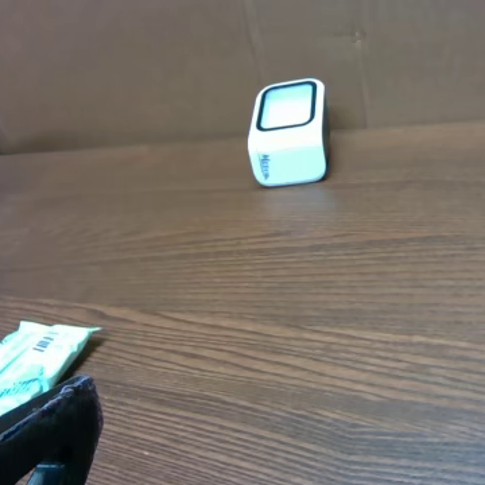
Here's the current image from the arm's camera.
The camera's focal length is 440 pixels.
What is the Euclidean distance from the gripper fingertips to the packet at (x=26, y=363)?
Roughly 326 mm.
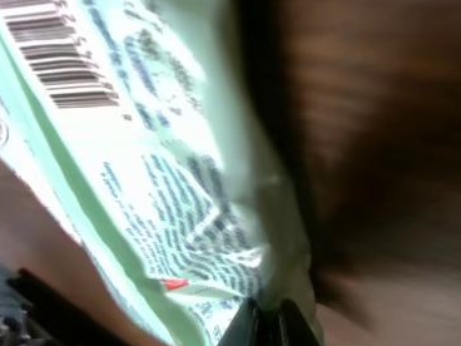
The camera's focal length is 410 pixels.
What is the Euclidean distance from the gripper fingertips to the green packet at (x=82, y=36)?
Roughly 71 mm.
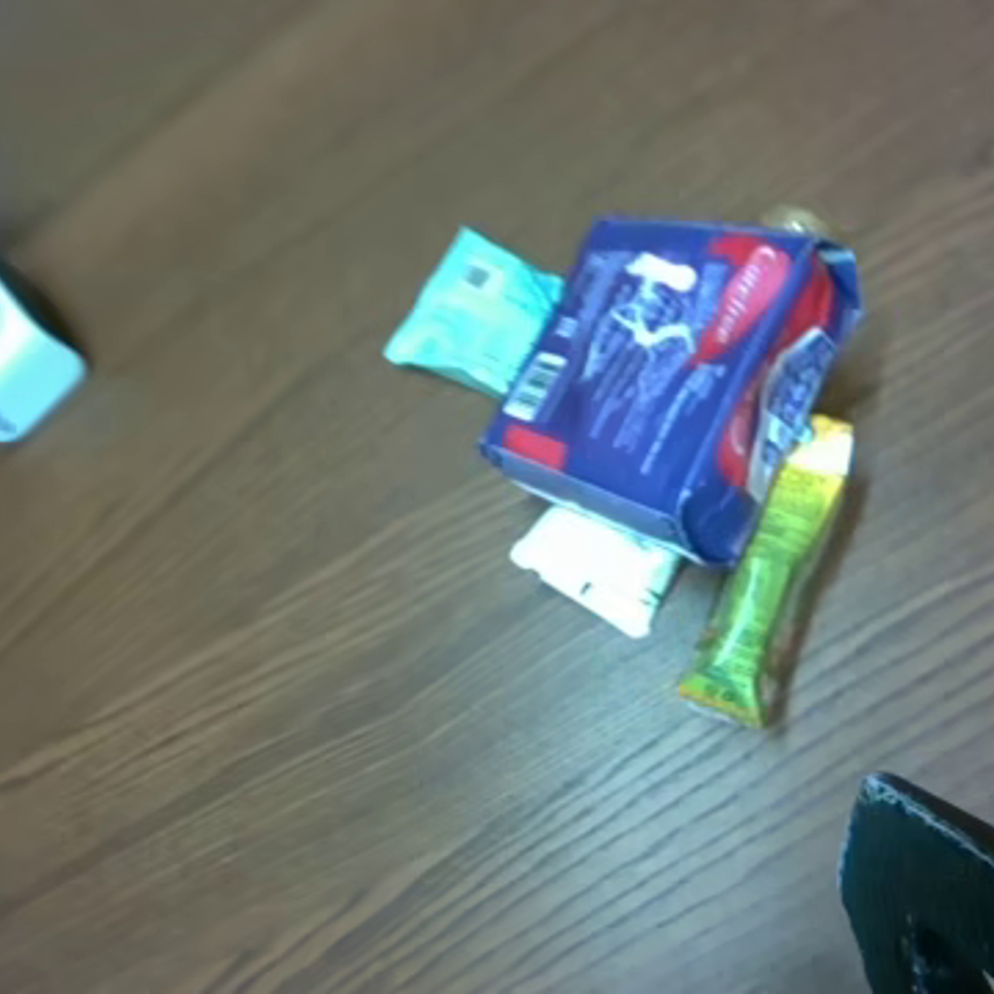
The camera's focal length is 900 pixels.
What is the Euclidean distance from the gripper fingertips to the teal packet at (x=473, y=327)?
Roughly 423 mm.
